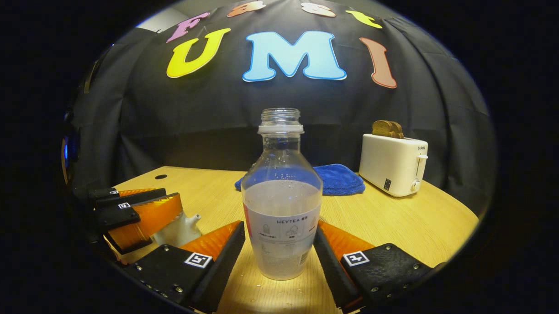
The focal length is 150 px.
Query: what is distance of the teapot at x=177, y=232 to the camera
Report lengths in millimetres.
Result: Maybe 122 millimetres.
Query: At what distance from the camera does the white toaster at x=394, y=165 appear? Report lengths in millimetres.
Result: Its depth is about 274 millimetres.
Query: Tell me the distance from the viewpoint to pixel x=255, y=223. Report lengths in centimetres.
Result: 9.7 centimetres or so.
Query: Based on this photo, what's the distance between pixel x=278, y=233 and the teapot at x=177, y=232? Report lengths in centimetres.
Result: Roughly 13.5 centimetres.
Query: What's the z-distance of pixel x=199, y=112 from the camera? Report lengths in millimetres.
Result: It's roughly 463 millimetres from the lens.
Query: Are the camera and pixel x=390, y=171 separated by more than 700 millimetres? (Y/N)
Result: N
